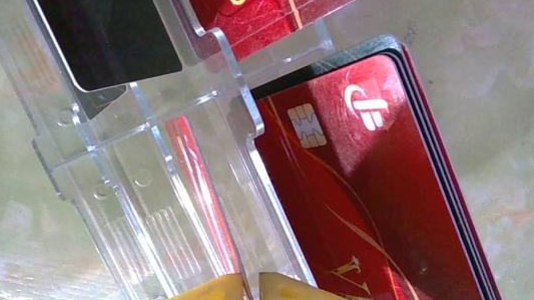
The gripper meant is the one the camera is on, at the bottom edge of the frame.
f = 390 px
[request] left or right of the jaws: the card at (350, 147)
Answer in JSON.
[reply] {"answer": "right"}
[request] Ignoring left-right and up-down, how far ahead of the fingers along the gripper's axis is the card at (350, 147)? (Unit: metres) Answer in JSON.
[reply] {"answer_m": 0.01}
